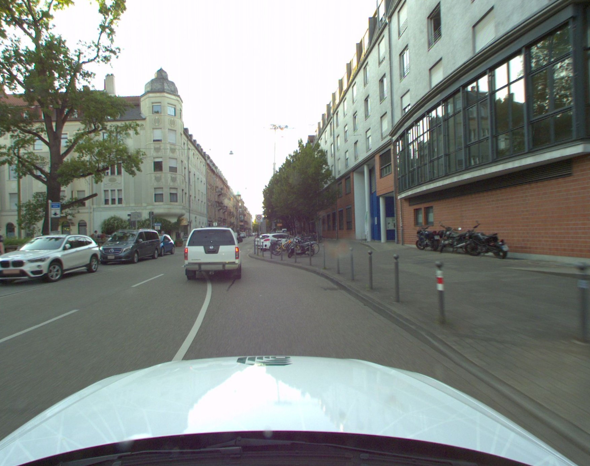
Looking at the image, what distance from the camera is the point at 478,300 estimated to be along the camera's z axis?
21.6 feet

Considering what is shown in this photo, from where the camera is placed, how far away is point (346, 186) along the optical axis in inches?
1452

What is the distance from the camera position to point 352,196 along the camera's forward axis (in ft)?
111

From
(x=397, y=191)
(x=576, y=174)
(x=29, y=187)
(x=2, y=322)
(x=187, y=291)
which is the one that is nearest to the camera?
(x=2, y=322)

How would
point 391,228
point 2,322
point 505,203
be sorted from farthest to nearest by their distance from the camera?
point 391,228
point 505,203
point 2,322

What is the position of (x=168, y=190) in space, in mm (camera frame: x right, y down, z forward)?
(-15441, -5045, 38085)

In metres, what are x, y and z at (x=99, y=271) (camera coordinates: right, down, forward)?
(-8.40, 1.63, 13.10)

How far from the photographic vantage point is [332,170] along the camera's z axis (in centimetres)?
3724

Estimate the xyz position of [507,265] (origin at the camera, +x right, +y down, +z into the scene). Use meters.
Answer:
(6.37, 0.96, 10.77)

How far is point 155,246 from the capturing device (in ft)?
64.1

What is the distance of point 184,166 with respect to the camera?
41.4 meters

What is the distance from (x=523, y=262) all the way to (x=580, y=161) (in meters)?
3.18

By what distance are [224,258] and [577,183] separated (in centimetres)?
1049

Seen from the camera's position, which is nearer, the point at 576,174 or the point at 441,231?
the point at 576,174

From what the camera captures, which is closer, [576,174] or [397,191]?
[576,174]

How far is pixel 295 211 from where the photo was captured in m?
42.0

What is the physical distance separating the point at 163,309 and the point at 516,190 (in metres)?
12.6

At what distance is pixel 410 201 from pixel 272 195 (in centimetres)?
3785

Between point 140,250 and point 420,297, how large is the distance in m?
15.4

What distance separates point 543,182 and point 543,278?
4748 mm

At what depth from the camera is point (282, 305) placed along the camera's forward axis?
23.2 feet

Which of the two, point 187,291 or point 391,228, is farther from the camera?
point 391,228

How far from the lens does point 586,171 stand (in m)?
10.1
